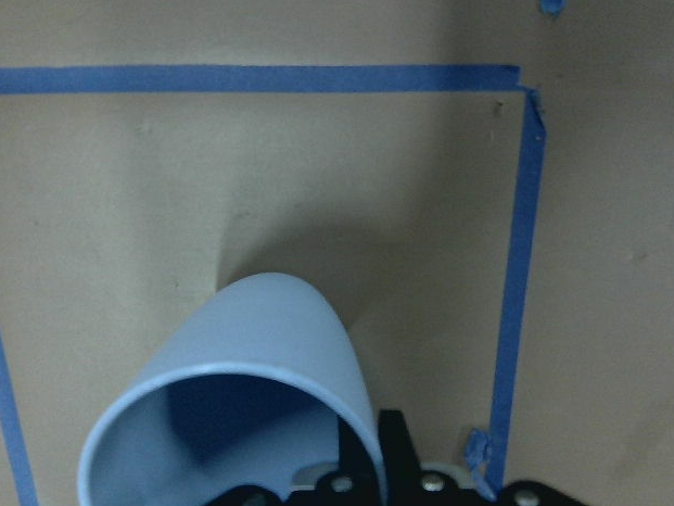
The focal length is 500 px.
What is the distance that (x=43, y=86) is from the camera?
196 millimetres

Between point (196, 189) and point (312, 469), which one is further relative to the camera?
point (196, 189)

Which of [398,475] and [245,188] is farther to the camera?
[245,188]

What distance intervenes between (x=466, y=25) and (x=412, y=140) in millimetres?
46

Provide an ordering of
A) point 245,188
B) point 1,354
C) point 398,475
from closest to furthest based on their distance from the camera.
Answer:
point 398,475, point 245,188, point 1,354

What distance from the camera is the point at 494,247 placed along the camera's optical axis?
0.214 metres

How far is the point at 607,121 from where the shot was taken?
0.197 metres

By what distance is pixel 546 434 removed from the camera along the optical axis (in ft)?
0.800

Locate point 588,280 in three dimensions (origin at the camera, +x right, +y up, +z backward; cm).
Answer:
(11.0, -1.2, -21.9)

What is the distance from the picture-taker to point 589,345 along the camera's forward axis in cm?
22.9

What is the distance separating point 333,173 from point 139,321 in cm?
11.1

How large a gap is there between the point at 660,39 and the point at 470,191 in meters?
0.089

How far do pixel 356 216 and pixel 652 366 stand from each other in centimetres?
15.6

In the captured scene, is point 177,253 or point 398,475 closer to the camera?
point 398,475

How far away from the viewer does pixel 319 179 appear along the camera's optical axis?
0.677 ft

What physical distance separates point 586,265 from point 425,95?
102mm

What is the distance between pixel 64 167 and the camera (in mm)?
206

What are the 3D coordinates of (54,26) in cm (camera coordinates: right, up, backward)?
(-10.7, 8.6, -18.9)

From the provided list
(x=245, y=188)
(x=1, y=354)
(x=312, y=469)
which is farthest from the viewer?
(x=1, y=354)

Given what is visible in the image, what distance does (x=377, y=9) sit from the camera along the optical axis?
0.186 metres

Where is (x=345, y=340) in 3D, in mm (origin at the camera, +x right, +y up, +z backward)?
(3, -34, -196)

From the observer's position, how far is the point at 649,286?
0.719ft

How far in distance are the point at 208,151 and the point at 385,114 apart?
73 millimetres
